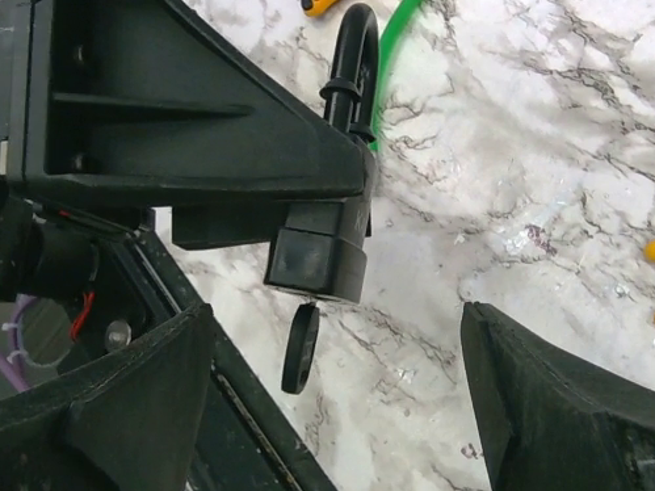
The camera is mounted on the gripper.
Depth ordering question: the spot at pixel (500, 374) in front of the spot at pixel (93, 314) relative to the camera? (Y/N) Y
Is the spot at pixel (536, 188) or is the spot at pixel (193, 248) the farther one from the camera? spot at pixel (536, 188)
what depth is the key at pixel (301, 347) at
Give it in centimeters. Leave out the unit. 15.4
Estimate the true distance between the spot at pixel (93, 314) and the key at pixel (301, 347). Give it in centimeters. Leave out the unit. 37.8
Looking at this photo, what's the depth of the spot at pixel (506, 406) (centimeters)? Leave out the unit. 10.5
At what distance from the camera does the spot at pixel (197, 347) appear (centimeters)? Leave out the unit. 13.6
